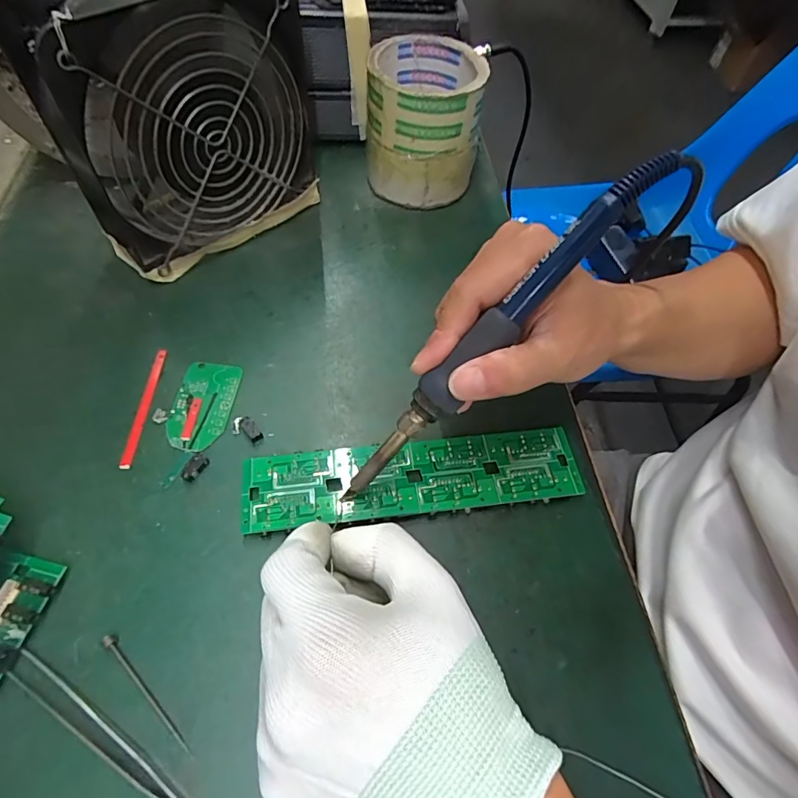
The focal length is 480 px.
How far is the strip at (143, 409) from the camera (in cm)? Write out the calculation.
Edges: (163, 349), (123, 470)
Actual size ≈ 7.5 cm
Size in the image = √((163 − 123)² + (470 − 349)²) = 127 px
Distance = focal length × actual size / size in the image = 480 × 7.5 / 127 = 28.3 cm
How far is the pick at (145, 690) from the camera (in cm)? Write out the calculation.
Edges: (108, 633), (188, 753)
Actual size ≈ 6.2 cm
Size in the image = √((188 − 108)² + (753 − 633)²) = 144 px
Distance = focal length × actual size / size in the image = 480 × 6.2 / 144 = 20.7 cm
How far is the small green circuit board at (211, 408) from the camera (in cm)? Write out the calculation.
Edges: (217, 363), (185, 451)
Actual size ≈ 5.6 cm
Size in the image = √((217 − 185)² + (451 − 363)²) = 94 px
Distance = focal length × actual size / size in the image = 480 × 5.6 / 94 = 28.6 cm
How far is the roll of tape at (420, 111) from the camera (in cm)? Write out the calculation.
Edges: (427, 34), (427, 210)
Actual size ≈ 14.0 cm
Size in the image = 210 − 34 = 176 px
Distance = focal length × actual size / size in the image = 480 × 14.0 / 176 = 38.2 cm
